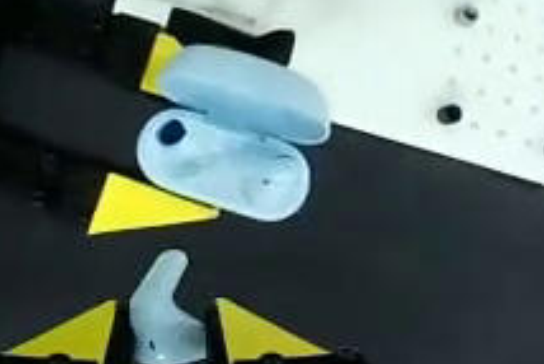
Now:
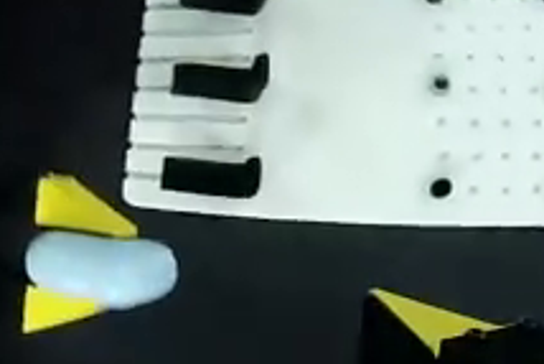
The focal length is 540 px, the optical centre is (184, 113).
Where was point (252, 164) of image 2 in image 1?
[281, 36]
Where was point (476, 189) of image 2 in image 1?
[476, 124]
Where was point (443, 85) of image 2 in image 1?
[469, 16]
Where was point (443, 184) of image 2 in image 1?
[453, 110]
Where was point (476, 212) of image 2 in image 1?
[470, 146]
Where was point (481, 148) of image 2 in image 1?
[488, 87]
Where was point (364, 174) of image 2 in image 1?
[377, 80]
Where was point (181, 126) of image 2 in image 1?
out of view
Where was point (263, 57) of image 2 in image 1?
out of view
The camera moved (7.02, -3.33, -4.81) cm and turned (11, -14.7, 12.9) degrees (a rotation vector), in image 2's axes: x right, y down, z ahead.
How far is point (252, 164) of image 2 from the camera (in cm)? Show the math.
In image 1: (281, 36)
Lens distortion: small
Without the rotation = (281, 36) rotated by (-11, 14.7, -12.9) degrees = (421, 101)
Disparity in x = 421 − 252 = 169 px
Pixels from centre = 421 − 184 = 237 px
Depth = (focal length × move right − pixels from centre × move ahead) / disparity = (540 × 7.02 − 237 × (-4.81)) / 169 = (3790.8 − (-1139.97)) / 169 = 4930.77 / 169 = 29.2 cm
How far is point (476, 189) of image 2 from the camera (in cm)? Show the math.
In image 1: (476, 124)
Lens distortion: too large to triangulate
Depth ≈ 27.1 cm
